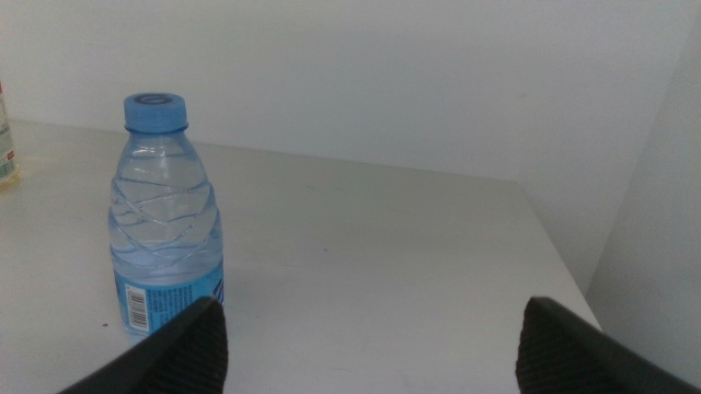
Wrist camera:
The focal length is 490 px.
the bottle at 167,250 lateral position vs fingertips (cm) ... left 11.3
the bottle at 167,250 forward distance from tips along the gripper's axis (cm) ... 15.6
